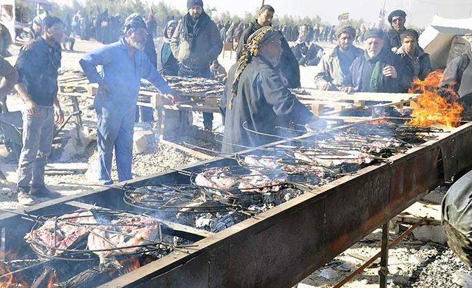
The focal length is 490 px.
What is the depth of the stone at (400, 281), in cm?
504.7
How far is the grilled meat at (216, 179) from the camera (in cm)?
361.3
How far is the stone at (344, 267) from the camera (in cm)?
529.7
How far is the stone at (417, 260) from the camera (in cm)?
540.6
